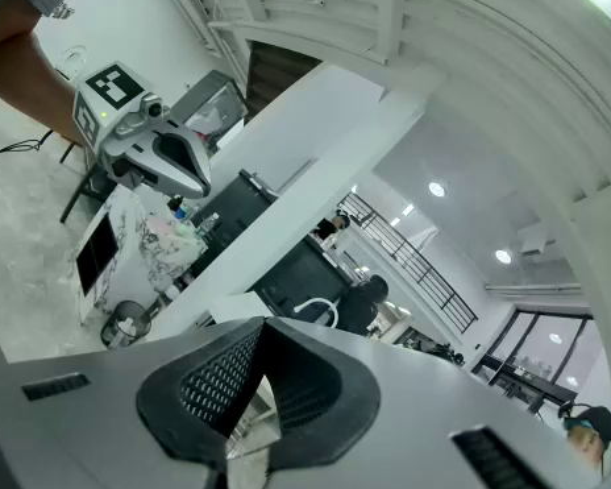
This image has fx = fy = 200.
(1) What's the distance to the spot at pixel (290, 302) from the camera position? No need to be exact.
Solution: About 5 feet.
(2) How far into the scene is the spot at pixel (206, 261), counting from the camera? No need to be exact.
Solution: About 5 feet.
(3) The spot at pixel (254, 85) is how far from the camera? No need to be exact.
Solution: About 8 feet.
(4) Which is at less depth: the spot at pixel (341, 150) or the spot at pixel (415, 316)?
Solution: The spot at pixel (341, 150).
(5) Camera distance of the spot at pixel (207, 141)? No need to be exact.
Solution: About 7 feet.
